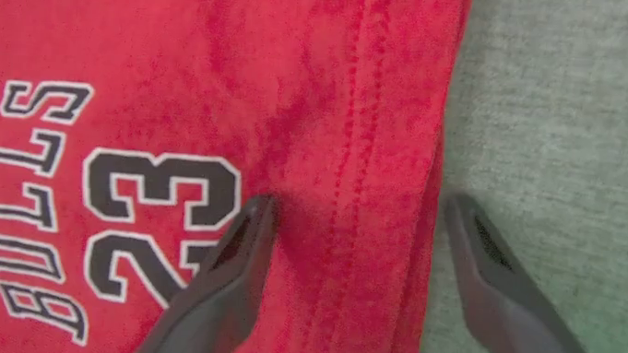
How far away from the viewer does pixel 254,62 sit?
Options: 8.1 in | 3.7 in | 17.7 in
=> 3.7 in
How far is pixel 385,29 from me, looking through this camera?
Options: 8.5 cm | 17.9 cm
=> 8.5 cm
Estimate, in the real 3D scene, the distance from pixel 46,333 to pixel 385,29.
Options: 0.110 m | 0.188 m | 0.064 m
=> 0.110 m
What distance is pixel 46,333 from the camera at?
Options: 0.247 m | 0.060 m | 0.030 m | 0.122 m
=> 0.122 m
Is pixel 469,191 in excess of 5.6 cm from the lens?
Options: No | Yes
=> Yes
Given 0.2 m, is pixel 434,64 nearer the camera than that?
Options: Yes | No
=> Yes
